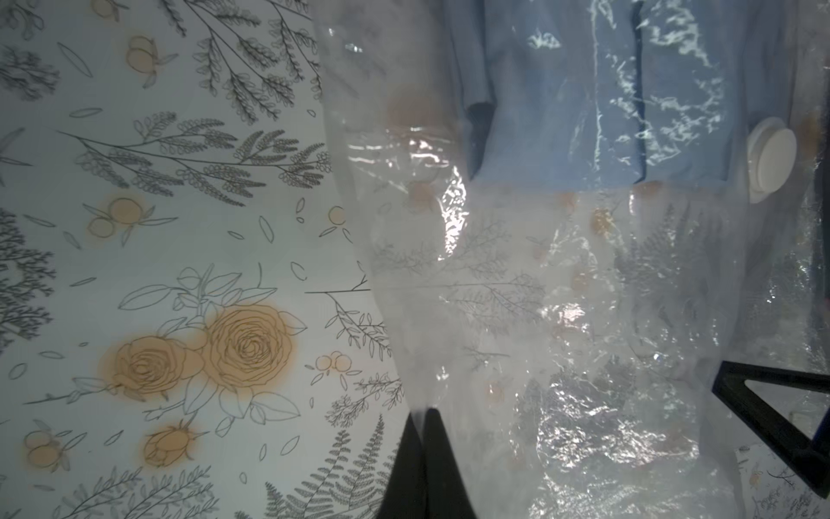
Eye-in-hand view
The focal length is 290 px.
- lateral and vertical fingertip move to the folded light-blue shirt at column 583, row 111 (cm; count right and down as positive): [9, -8]
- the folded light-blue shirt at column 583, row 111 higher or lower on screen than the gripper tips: higher
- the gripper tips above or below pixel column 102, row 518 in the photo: above
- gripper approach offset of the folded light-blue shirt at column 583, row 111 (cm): 10
